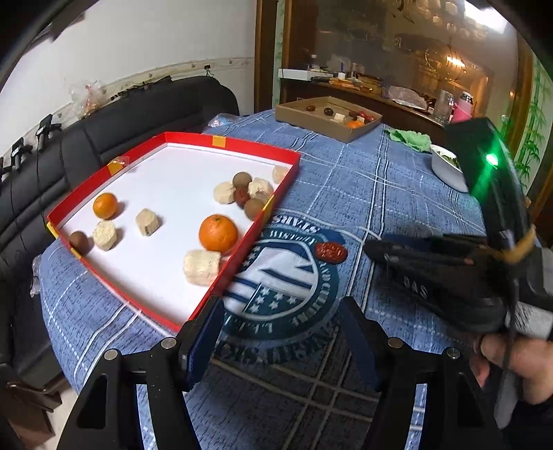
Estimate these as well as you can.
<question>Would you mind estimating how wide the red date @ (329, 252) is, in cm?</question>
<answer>approximately 1.9 cm</answer>
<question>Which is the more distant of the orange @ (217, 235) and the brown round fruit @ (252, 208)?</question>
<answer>the brown round fruit</answer>
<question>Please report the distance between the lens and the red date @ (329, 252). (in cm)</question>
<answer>approximately 18.2 cm</answer>
